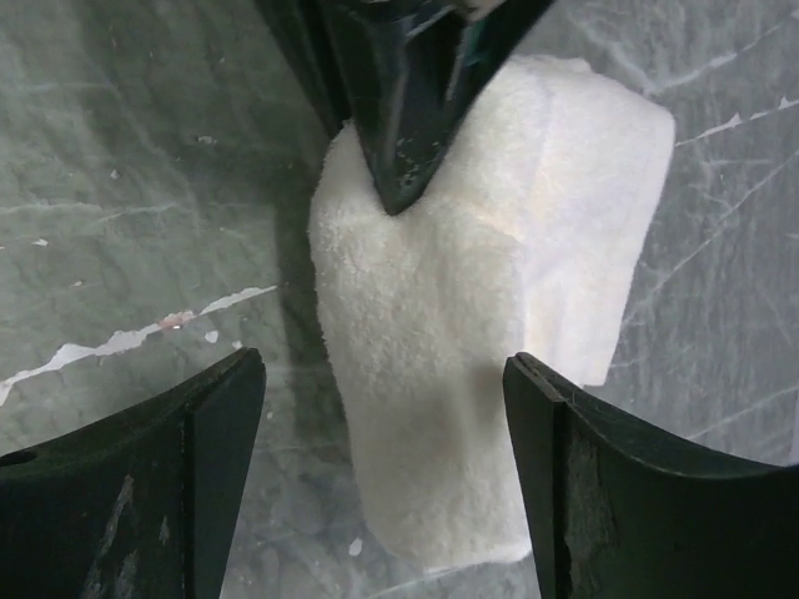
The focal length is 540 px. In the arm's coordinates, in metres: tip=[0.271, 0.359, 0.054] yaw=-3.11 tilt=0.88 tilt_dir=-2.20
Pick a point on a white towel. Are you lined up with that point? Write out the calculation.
White towel: pixel (485, 277)
Where the gripper would land, going straight down: (346, 347)
Error right in the image ≈ 0.031 m
Error up in the image ≈ 0.022 m
Image right, in the arm's axes = (cos(yaw), sin(yaw)) = (cos(-3.11), sin(-3.11)) = (-1.000, -0.032)
Image up, in the arm's axes = (-sin(yaw), cos(yaw)) = (0.032, -1.000)
Move = error right × image right + error up × image up = 0.031 × (-1.000, -0.032) + 0.022 × (0.032, -1.000) = (-0.030, -0.023) m
New position = tip + move = (0.271, 0.359) + (-0.030, -0.023) = (0.241, 0.336) m
Length of the move = √((-0.030)² + (-0.023)²) = 0.038 m
Lined up (within 0.02 m)? 0.038 ≥ 0.02, so no
